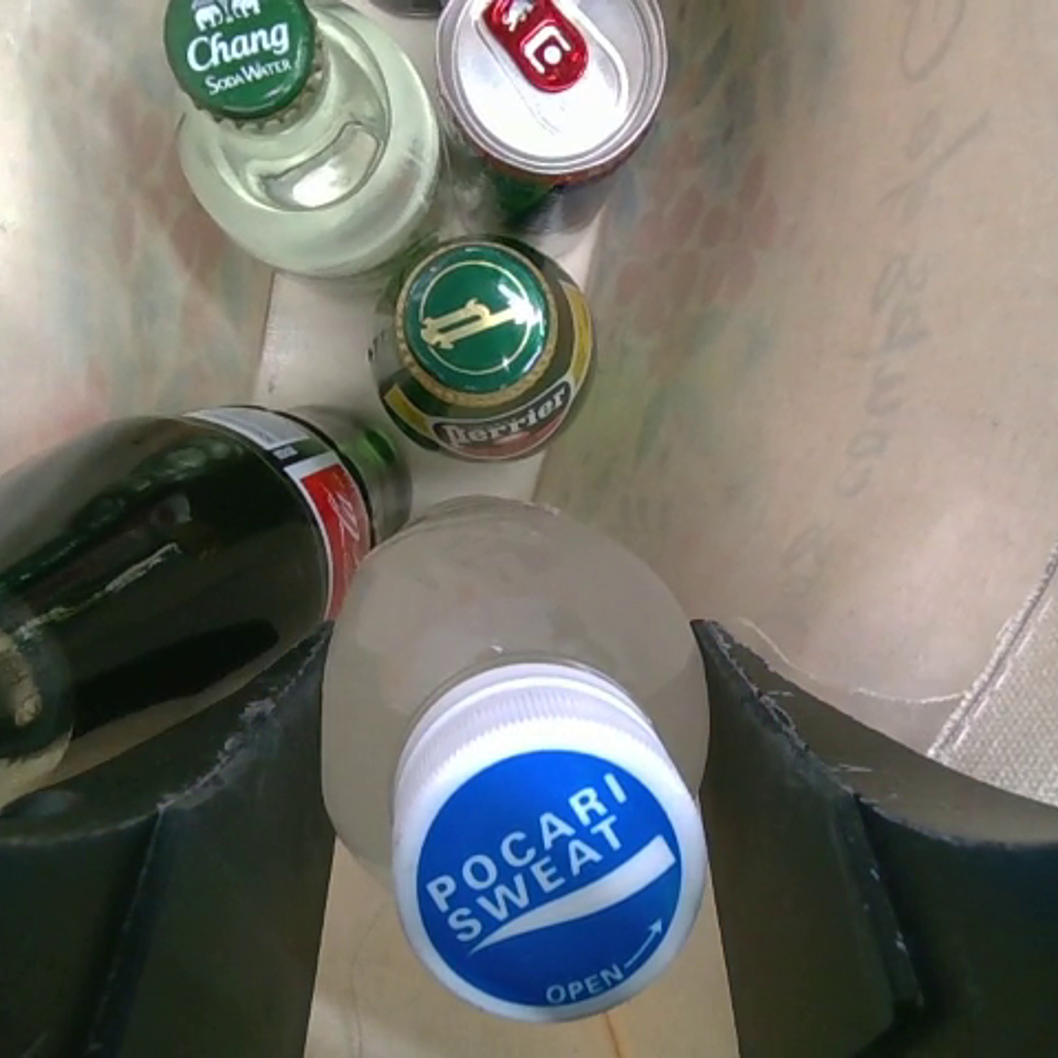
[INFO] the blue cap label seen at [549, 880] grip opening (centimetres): 2.8
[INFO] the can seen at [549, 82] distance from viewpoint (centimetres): 18.9
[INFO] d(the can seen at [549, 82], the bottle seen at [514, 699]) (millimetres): 151
